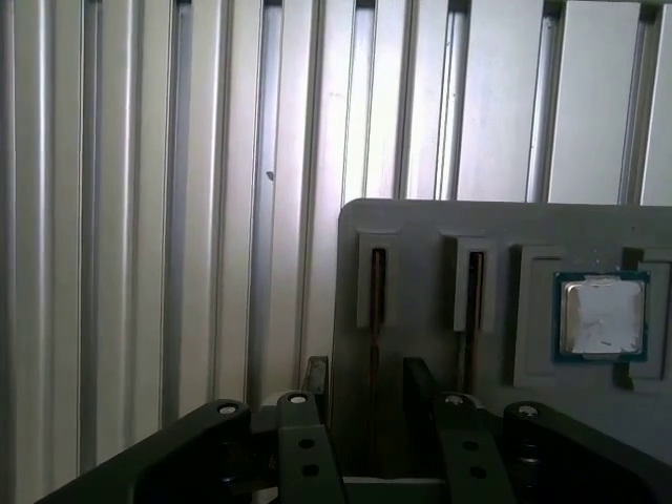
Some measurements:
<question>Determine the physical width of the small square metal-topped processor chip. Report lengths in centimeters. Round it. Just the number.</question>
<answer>3</answer>
